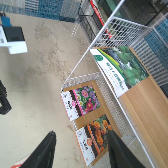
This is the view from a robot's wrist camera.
Operator: Check whether the orange-flowered seed bag at <94, 139> lies right of the TCP.
Robot: yep
Operator: How much more forward travel do the fingers need to be level with the orange-flowered seed bag at <94, 139>? Answer in a sentence.
Robot: Measured along the approach axis, the fingertips are short of the orange-flowered seed bag at <94, 139> by 0.182 m.
Operator: How far is the orange-flowered seed bag at <94, 139> displaced vertically from the end effector's aim, in the end effector frame? Answer in a sentence.
Robot: The gripper-frame vertical offset from the gripper line to the orange-flowered seed bag at <94, 139> comes out to 0.270 m down.
